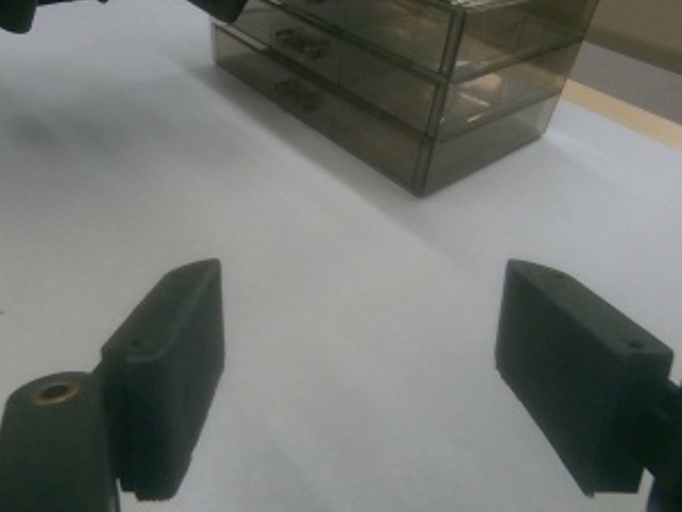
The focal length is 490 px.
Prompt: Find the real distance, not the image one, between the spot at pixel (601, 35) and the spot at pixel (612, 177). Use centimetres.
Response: 249.5 centimeters

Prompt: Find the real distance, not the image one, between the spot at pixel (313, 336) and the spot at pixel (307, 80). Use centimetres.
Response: 18.7 centimeters

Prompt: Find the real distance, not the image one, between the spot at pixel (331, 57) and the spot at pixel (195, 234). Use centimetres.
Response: 13.7 centimeters

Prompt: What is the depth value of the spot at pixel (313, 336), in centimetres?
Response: 21.3 centimeters

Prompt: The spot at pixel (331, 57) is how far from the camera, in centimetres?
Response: 29.9 centimeters

